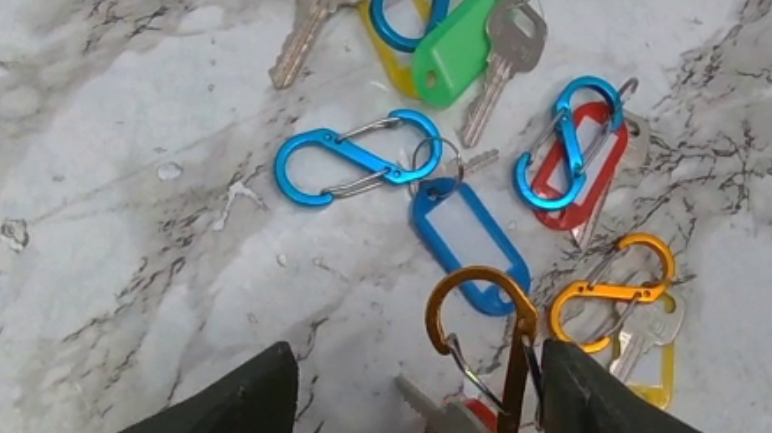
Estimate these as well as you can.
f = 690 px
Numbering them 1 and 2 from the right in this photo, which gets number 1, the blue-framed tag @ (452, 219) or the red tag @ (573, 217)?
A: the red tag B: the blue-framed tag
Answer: A
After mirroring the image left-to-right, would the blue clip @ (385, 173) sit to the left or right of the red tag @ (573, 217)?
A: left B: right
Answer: B
